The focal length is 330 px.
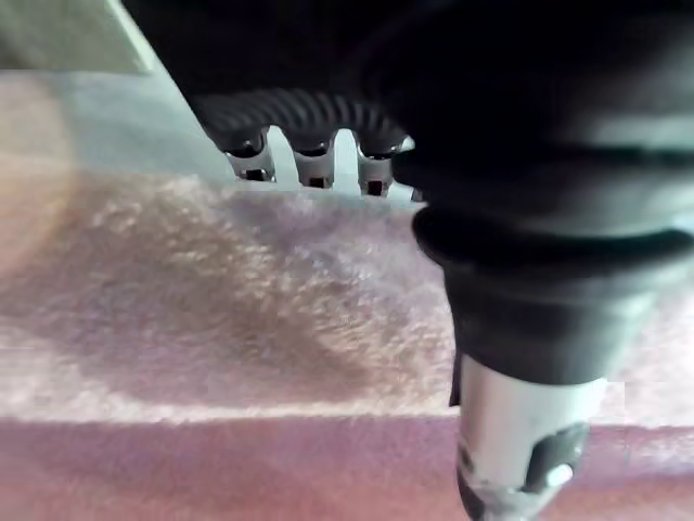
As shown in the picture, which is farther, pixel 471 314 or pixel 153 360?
pixel 153 360

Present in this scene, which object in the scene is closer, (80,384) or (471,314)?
(471,314)

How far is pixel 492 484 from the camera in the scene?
7.2 cm

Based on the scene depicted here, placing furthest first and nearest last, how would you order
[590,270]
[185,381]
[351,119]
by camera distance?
1. [185,381]
2. [351,119]
3. [590,270]

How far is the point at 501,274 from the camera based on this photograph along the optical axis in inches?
2.14

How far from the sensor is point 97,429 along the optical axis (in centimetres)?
13.6

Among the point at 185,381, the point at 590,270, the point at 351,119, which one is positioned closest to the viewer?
the point at 590,270

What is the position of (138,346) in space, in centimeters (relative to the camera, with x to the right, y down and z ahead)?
(-8.5, 3.0, 12.9)

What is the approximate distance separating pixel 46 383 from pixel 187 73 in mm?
141

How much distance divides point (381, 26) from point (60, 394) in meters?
0.18

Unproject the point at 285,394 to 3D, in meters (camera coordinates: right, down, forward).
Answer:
(-0.026, 0.046, 0.121)

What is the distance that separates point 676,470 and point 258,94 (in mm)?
186

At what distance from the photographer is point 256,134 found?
0.358 feet

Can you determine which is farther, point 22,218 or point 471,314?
point 22,218

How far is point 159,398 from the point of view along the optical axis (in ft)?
0.44

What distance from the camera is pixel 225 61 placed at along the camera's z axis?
0.07 m

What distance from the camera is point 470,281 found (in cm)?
6.8

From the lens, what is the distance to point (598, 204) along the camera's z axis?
0.04 m

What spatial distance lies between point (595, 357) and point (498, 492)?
3.8 centimetres

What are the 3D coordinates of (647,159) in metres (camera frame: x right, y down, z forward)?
(0.034, -0.013, 0.039)

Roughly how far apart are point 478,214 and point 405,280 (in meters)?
0.05

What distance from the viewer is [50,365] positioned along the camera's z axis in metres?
0.14

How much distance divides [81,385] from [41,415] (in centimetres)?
1.9
